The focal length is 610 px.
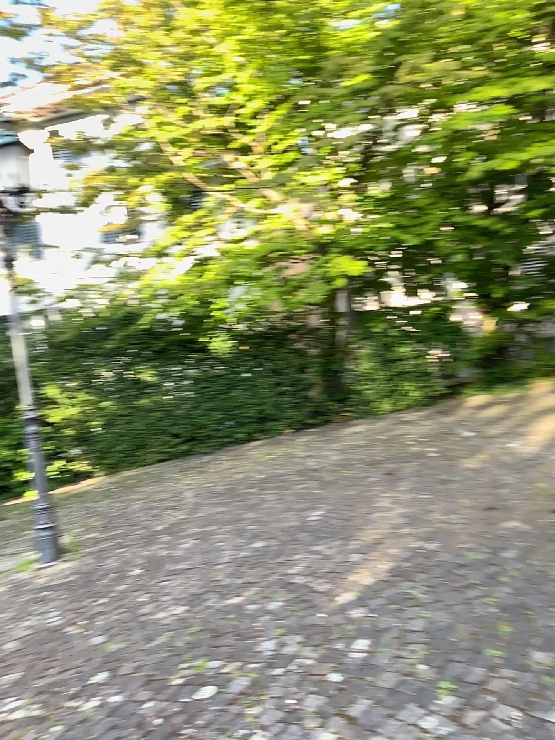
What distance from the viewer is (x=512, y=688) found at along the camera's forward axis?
2.11m

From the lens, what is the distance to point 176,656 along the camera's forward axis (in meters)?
2.83

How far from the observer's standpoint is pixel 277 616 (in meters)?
3.06

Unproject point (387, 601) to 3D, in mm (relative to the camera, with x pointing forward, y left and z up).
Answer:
(2934, -531, -1143)

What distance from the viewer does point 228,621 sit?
311 cm

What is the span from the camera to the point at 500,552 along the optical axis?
326 cm

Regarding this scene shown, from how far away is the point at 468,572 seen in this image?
308 cm

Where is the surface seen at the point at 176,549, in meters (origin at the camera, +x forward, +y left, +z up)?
(4.58, 0.75, -1.40)

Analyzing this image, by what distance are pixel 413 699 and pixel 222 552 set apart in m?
2.32

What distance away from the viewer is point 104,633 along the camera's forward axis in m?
3.26

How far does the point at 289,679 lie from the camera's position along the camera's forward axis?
2.45 m

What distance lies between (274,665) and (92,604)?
1639 millimetres

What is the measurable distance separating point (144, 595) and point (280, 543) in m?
0.99

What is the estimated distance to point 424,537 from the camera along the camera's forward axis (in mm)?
3727

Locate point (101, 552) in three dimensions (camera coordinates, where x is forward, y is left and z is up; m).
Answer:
(4.98, 1.42, -1.54)
